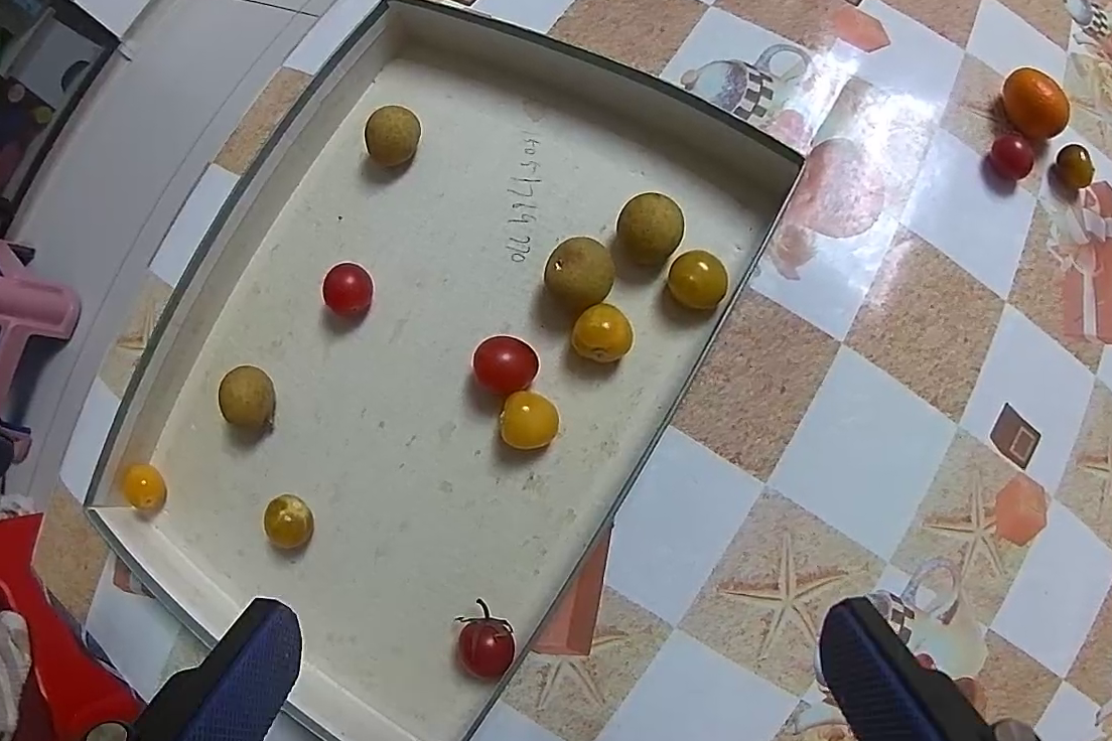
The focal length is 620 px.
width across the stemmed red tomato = 2.5 cm.
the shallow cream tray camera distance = 25.0 cm.
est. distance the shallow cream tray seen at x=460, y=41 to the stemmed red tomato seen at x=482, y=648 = 26.8 cm.
